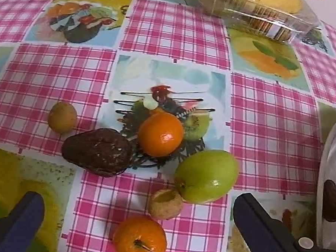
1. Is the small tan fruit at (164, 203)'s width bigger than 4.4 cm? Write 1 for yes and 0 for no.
0
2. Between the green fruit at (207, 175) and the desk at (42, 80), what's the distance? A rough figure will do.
The distance is about 18 cm.
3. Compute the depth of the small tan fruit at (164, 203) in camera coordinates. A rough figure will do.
Depth: 15 cm.
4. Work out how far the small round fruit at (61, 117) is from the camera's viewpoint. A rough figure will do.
Close to 18 cm.
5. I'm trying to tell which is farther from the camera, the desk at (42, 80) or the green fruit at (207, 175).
Farther: the desk
